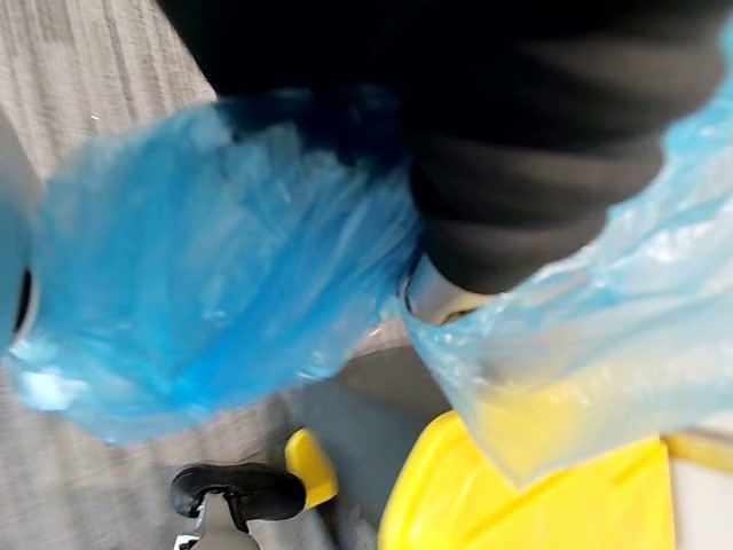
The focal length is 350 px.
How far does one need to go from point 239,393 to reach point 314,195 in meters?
0.08

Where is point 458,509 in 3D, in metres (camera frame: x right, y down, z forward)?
(0.053, 0.145, 0.225)

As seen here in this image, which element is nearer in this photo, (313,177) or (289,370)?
(313,177)

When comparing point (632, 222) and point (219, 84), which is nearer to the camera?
point (219, 84)

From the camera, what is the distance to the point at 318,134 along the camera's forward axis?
0.261ft

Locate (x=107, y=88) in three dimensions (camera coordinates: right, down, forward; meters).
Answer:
(-0.393, -0.286, 0.502)

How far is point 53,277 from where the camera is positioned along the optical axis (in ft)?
0.35

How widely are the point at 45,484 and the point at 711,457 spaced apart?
2.652 ft

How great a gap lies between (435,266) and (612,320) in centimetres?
9.6

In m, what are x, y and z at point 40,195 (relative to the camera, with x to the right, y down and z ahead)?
(-0.079, -0.021, 0.080)

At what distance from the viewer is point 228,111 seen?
0.265 ft

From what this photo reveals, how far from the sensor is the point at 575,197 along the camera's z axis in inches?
2.07

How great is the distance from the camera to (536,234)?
0.06 m

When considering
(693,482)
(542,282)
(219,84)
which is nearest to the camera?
(219,84)

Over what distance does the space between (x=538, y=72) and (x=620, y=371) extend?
143 mm

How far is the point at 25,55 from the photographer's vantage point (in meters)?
0.46

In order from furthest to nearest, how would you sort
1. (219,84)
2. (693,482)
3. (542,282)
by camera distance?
(693,482)
(542,282)
(219,84)

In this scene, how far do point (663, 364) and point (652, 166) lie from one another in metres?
0.13

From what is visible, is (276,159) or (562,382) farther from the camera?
(562,382)

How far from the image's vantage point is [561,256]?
0.07 meters

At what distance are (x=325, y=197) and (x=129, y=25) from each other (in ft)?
2.21

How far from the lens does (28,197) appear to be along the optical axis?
77 millimetres

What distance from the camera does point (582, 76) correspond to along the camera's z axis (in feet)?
0.13
